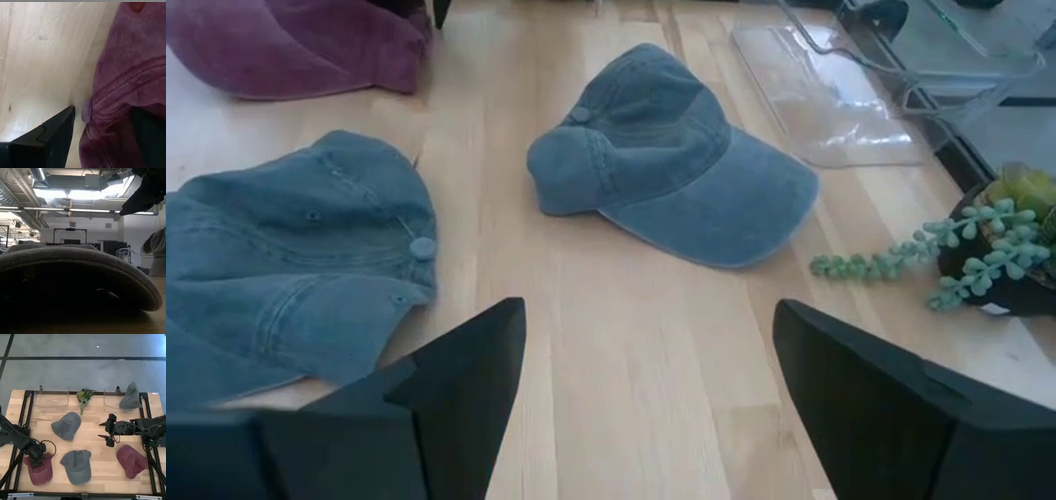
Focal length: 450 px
from the fingertips, is the plant at (986, 257) under 0.2 meters away
(a) No (b) Yes
=> (a)
